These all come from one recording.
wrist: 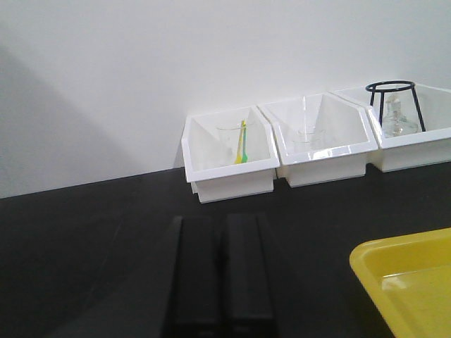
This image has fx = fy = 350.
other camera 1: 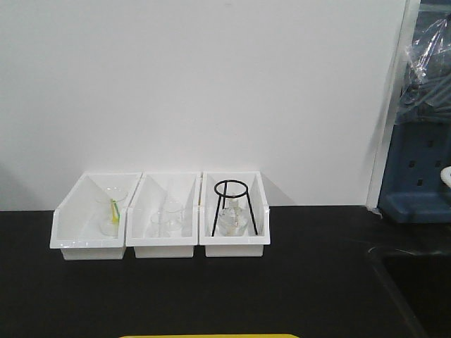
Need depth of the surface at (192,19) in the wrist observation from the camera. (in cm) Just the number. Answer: 69.9
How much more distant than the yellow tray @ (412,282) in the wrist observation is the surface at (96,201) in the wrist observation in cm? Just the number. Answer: 33.3
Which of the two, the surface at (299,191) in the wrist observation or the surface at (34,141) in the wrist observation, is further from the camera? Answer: surface at (34,141) in the wrist observation
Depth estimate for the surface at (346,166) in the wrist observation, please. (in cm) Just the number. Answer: 58.2
